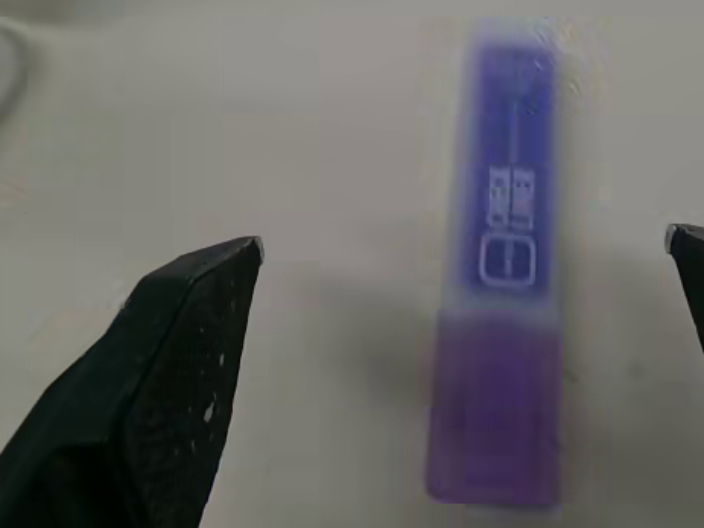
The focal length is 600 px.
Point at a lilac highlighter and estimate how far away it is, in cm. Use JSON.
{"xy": [507, 341], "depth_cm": 12.6}
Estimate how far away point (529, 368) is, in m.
0.124
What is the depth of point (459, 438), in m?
0.118
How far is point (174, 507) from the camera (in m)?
0.066
